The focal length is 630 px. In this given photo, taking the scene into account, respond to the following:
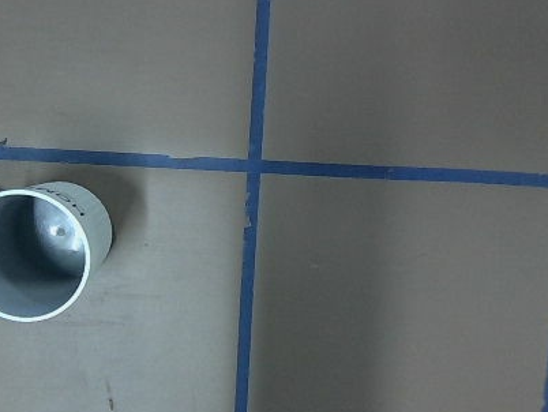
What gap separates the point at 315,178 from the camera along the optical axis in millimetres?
479

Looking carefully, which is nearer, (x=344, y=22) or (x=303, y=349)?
(x=344, y=22)

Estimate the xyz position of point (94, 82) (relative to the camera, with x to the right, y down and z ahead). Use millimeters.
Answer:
(-132, -91, 457)

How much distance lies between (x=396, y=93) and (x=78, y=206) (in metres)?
0.242

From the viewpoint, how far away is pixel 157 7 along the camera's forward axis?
454 millimetres

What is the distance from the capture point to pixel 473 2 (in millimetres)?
471

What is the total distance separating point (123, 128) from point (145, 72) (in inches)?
1.73

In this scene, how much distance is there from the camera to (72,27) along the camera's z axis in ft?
1.480

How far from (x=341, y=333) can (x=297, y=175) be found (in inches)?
5.04

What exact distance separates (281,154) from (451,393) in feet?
0.758

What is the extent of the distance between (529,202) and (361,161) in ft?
0.425

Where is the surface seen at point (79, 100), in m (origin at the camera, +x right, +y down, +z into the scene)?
(-0.143, -0.078, 0.458)

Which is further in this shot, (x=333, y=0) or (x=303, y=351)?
(x=303, y=351)

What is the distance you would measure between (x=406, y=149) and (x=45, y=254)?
0.931 feet

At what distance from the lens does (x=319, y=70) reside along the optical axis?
469 mm

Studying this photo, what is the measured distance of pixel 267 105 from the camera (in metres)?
0.469

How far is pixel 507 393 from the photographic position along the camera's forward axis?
1.682 ft

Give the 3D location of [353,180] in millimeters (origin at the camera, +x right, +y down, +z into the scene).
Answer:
(59, -19, 481)

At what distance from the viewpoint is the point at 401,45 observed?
0.471m

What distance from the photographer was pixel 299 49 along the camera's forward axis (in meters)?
0.466

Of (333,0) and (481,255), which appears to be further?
(481,255)
